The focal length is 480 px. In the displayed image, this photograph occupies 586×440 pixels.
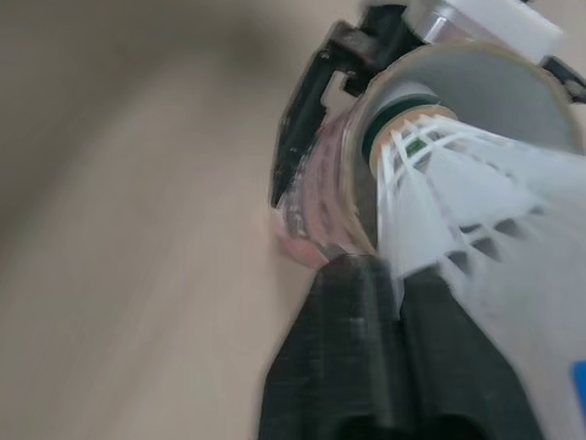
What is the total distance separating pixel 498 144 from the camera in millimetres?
102

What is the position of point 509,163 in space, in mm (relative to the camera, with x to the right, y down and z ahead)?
(47, -12, 100)

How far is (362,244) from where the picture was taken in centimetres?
11.5

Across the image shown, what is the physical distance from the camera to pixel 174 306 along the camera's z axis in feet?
0.694

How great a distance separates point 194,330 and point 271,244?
5.7cm

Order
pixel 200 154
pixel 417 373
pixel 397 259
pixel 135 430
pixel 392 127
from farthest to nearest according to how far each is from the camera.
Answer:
pixel 200 154
pixel 135 430
pixel 392 127
pixel 397 259
pixel 417 373

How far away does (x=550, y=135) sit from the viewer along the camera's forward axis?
12.5cm

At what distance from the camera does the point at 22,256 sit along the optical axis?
195 mm

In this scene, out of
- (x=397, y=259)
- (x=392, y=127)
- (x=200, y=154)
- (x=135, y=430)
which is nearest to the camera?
(x=397, y=259)

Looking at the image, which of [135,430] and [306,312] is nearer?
[306,312]

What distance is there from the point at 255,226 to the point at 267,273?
0.025m

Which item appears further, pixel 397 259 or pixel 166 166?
pixel 166 166

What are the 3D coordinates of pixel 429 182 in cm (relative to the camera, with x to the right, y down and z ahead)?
(3.0, -0.8, 10.2)

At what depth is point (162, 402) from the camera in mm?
195

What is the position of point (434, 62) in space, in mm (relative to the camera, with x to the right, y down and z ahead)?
(37, -41, 122)

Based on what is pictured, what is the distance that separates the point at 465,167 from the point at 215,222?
15.2cm

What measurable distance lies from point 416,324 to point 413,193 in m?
0.040

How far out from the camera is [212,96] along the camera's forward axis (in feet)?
0.849

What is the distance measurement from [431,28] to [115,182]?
149 millimetres

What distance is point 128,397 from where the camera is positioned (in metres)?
0.191

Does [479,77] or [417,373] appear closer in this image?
[417,373]

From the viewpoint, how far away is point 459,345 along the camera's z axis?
0.064 m
